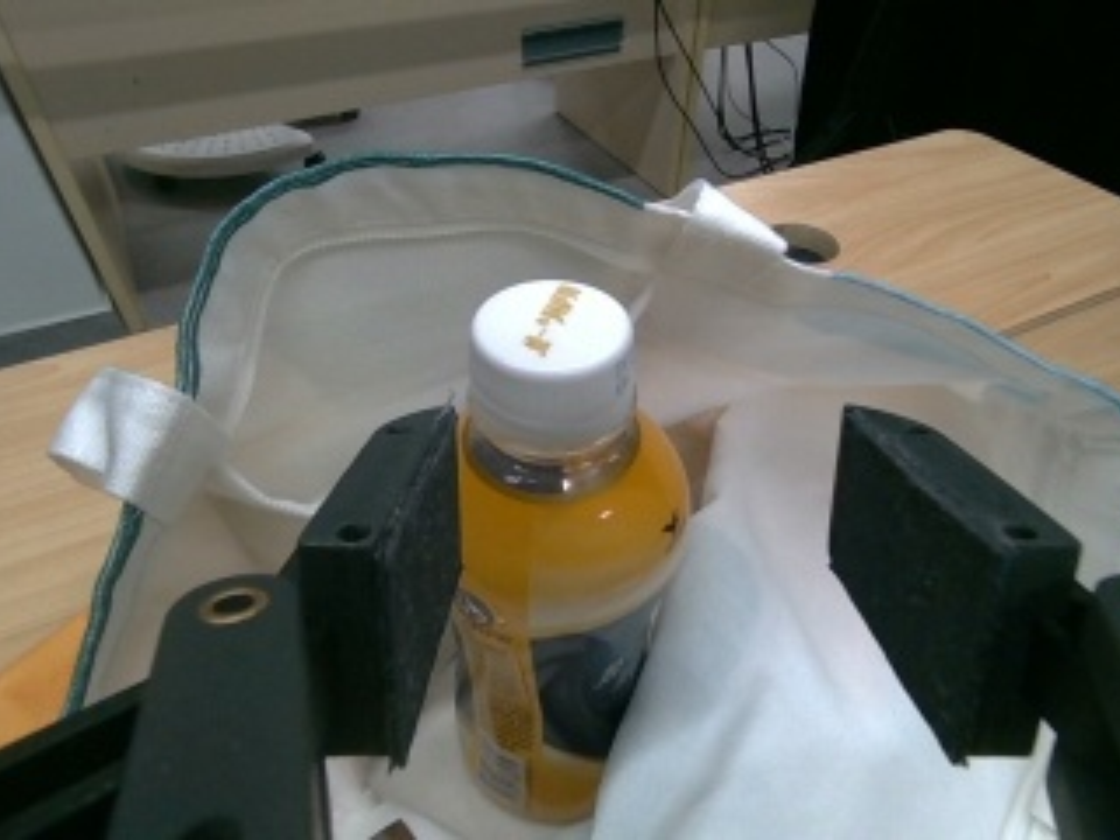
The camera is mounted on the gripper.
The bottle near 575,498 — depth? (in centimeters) 14.3 cm
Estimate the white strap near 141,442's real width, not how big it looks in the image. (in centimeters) 2.3 cm
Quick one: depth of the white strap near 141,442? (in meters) 0.144 m
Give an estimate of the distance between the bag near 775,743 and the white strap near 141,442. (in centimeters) 16.7 cm
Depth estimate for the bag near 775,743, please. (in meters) 0.198 m
